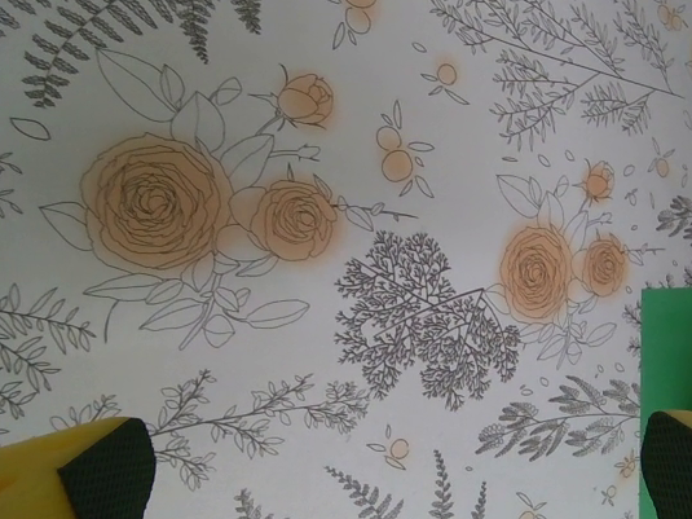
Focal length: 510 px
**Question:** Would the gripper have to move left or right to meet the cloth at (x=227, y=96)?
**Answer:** Hmm, left.

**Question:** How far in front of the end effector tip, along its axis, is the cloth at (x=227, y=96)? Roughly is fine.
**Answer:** Roughly 9 centimeters.

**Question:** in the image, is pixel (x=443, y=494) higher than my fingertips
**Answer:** No.

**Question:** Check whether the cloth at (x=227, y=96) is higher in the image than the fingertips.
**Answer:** Yes.

